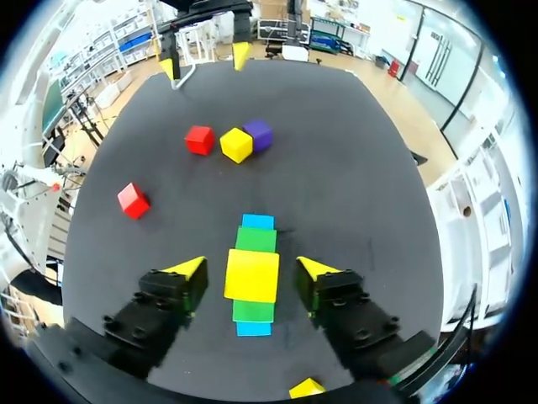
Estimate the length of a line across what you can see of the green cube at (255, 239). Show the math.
Physical span ≈ 3.1 cm
Edges: (237, 237), (276, 242)
Apparent span = √((276 − 237)² + (242 − 237)²) = 39 px
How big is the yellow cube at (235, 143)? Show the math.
Physical span ≈ 4.4 cm
Edges: (224, 135), (250, 154)
Apparent span = √((250 − 224)² + (154 − 135)²) = 32 px
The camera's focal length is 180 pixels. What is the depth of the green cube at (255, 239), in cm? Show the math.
Depth = focal length × physical span ÷ apparent span = 180 × 3.1 ÷ 39 = 14.3 cm
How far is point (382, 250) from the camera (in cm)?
18.4
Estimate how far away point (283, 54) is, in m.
1.724
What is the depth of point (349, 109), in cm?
31.0
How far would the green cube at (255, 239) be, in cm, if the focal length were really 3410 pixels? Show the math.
Depth = focal length × physical span ÷ apparent span = 3410 × 3.1 ÷ 39 = 271.1 cm
